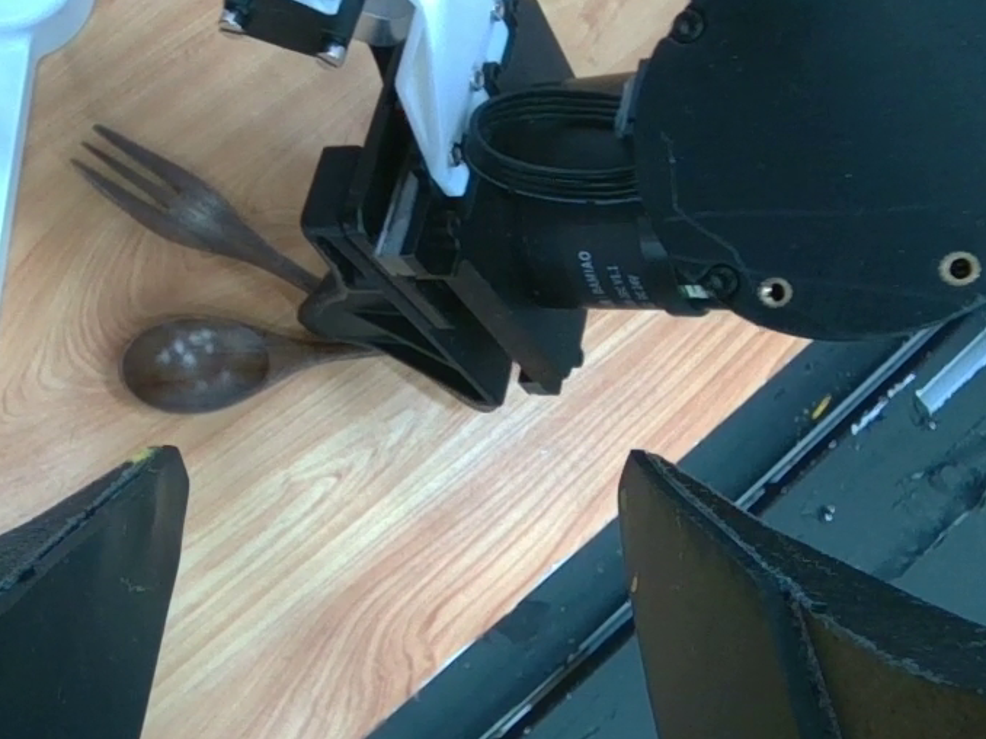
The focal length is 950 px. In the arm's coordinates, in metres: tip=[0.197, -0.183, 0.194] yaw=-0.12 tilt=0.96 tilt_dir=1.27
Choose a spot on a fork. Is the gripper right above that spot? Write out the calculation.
Fork: pixel (183, 208)
Going straight down, the gripper lands at: (273, 439)
Offset right in the image ≈ -0.033 m
Offset up in the image ≈ 0.078 m
Image right, in the arm's axes = (cos(yaw), sin(yaw)) = (cos(-0.12), sin(-0.12)) = (0.993, -0.120)
Image up, in the arm's axes = (-sin(yaw), cos(yaw)) = (0.120, 0.993)
Move = offset right * image right + offset up * image up = -0.033 * (0.993, -0.120) + 0.078 * (0.120, 0.993) = (-0.023, 0.081) m
Goal = tip + move = (0.197, -0.183) + (-0.023, 0.081) = (0.174, -0.102) m
Distance to move = sqrt((-0.023)^2 + 0.081^2) = 0.084 m
Lined up (within 0.02 m)? 0.084 >= 0.02, so no
